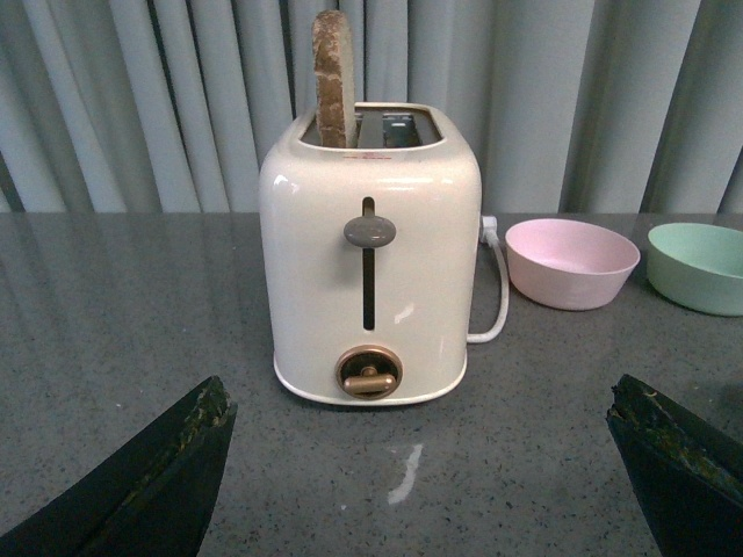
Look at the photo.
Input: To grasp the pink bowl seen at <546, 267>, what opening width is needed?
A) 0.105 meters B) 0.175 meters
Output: A
